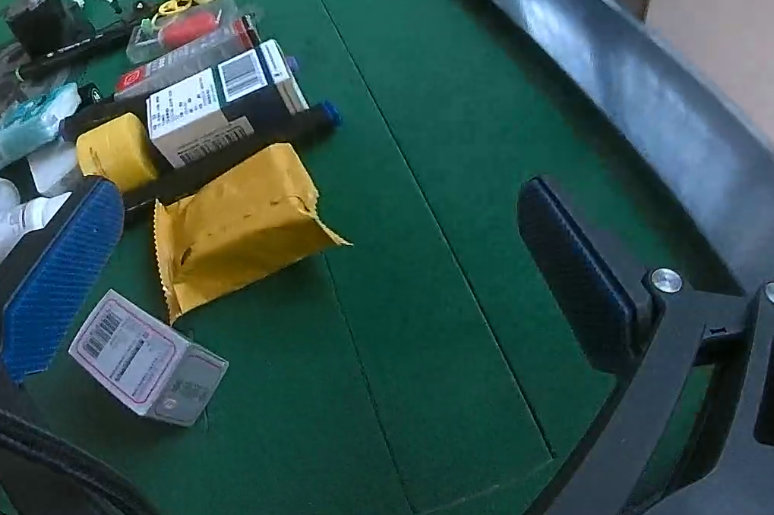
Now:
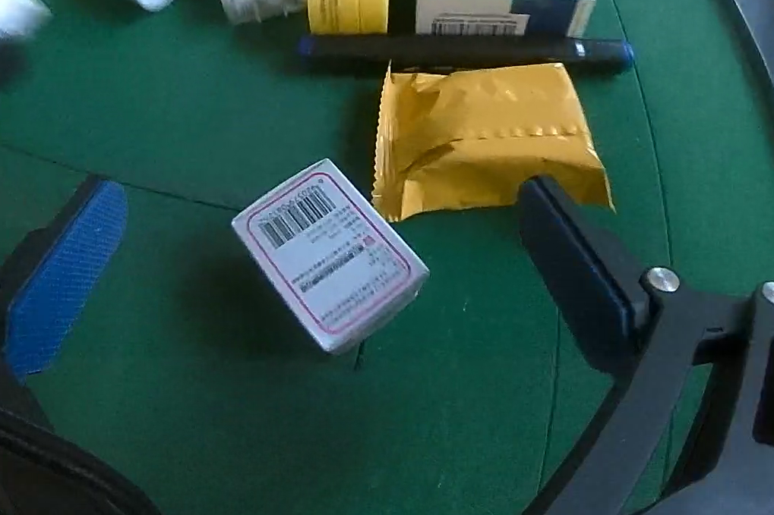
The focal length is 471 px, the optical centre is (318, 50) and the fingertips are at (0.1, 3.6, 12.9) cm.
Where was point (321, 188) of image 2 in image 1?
[111, 310]
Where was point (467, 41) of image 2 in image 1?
[208, 158]
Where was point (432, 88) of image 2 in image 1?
[186, 209]
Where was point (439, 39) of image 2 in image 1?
[188, 166]
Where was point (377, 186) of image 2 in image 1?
[167, 295]
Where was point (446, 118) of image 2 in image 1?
[191, 229]
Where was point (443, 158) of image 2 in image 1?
[188, 259]
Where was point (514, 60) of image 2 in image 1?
[241, 158]
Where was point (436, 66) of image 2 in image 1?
[194, 188]
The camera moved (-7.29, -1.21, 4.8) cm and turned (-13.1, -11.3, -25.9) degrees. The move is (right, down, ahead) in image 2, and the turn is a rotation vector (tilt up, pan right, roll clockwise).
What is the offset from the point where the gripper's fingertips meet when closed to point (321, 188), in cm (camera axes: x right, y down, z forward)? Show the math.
In image 1: (111, 310)
Lens distortion: too large to triangulate
Estimated depth ≈ 11.9 cm
Right of the camera = (x - centre x) * depth / focal length = (321 - 318) * 11.9 / 471 = 0.1 cm
Down from the camera = (y - centre y) * depth / focal length = (188 - 50) * 11.9 / 471 = 3.5 cm
From the fingertips = (right, down, depth) - fingertips = (0.1, 3.5, 11.9) - (0.1, 3.6, 12.9) = (0.0, -0.1, -1.0) cm
If I closed now, would that point be between the fingertips? yes
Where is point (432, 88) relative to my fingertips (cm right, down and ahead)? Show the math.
In image 1: (186, 209)
Lens distortion: too large to triangulate
Estimated depth ≈ 16.0 cm
Right of the camera = (x - centre x) * depth / focal length = (432 - 318) * 16.0 / 471 = 3.9 cm
Down from the camera = (y - centre y) * depth / focal length = (88 - 50) * 16.0 / 471 = 1.3 cm
From the fingertips = (right, down, depth) - fingertips = (3.9, 1.3, 16.0) - (0.1, 3.6, 12.9) = (3.8, -2.3, 3.1) cm
If I closed now, would that point be between the fingertips? no
